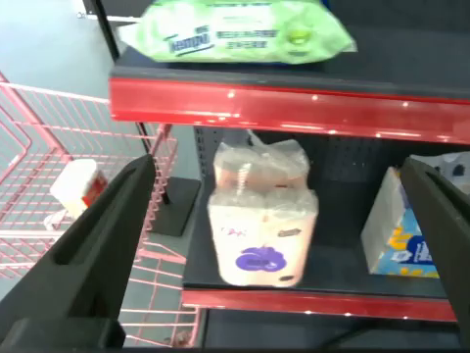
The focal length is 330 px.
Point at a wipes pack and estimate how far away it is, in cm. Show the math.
Location: (190, 30)
Endpoints: (118, 31), (346, 31)
Apparent span = 346 - 118 = 228 px
Actual span: about 19.3 cm
Distance from the camera = focal length * actual span / apparent span = 330 * 19.3 / 228 = 27.9 cm
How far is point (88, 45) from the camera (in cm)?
217.7
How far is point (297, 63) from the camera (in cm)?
30.0
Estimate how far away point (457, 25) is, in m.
0.406
